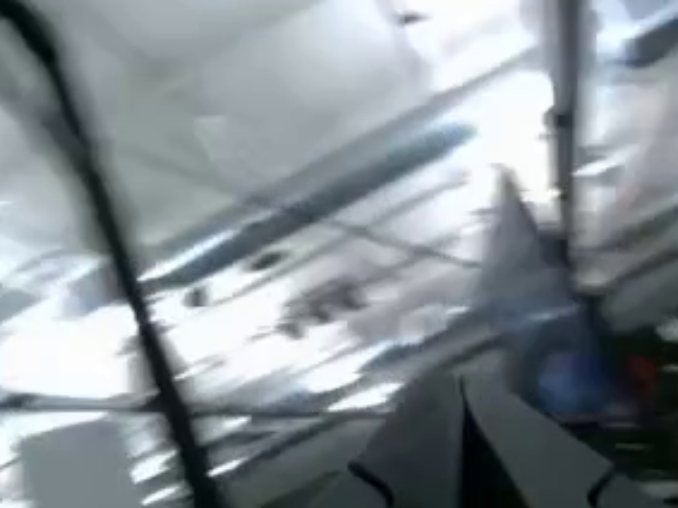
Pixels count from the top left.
1. So how far away from us is pixel (188, 123) in this picture, in m?
Depth: 2.88 meters.
2. Which one's nearer, pixel (262, 3) or pixel (413, 97)?
Going with pixel (262, 3).
3. What is the distance between pixel (197, 75) and pixel (262, 3), measured point to point, in m?
Approximately 0.36 meters.
4. Depth to pixel (197, 75), please. [m]
About 2.68 meters.
5. Looking at this photo, is pixel (257, 8) farther from the camera than pixel (315, 73)? True or false?
False
6. Taking depth into account, what's the distance between pixel (231, 130) and pixel (315, 73), in m?
Straight line: 0.40 meters.
